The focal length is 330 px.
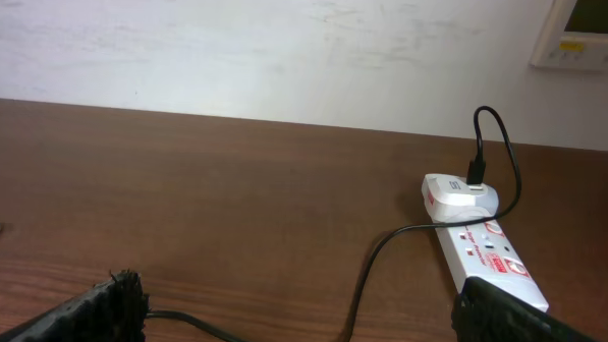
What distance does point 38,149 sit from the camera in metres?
0.483

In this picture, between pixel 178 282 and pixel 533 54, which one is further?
pixel 533 54

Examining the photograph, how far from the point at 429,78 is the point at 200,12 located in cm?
39.8

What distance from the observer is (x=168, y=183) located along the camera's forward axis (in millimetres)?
427

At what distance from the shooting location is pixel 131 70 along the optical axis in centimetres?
59.2

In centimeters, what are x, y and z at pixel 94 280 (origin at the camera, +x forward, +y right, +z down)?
(29.1, -18.6, 9.7)

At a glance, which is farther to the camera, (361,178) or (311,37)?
(311,37)

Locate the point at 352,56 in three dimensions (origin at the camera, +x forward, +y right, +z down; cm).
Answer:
(55.3, 8.2, -19.2)

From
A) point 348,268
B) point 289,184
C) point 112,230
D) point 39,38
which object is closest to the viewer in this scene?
point 348,268

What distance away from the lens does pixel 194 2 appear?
0.528 metres

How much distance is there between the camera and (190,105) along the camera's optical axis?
61.8cm

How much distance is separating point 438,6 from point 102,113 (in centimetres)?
60.8

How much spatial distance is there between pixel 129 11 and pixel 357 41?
0.380 m

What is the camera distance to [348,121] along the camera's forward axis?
61.3 centimetres

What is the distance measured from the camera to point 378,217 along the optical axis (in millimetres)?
396

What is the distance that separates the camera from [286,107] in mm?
607

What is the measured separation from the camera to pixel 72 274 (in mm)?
296

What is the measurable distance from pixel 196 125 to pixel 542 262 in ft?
1.750

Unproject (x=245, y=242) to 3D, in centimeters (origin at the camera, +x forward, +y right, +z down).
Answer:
(34.4, -6.0, 7.5)

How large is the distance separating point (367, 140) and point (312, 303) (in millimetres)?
351

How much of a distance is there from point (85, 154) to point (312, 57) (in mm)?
381

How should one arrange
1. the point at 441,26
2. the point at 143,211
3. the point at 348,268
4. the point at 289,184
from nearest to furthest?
the point at 348,268
the point at 143,211
the point at 289,184
the point at 441,26
